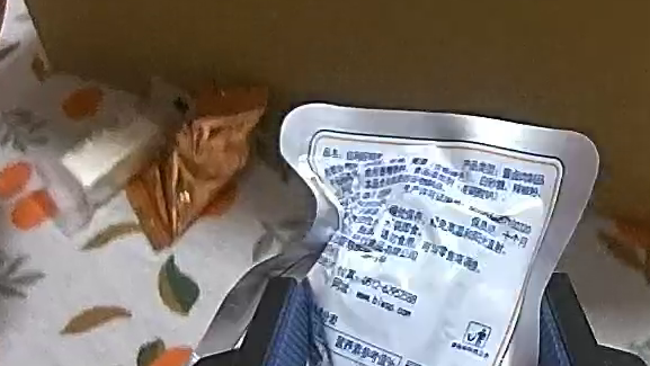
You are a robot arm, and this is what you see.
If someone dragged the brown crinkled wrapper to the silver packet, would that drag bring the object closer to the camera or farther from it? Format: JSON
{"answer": "closer"}

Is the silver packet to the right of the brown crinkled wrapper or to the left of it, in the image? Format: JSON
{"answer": "right"}

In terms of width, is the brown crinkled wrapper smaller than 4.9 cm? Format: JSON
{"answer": true}

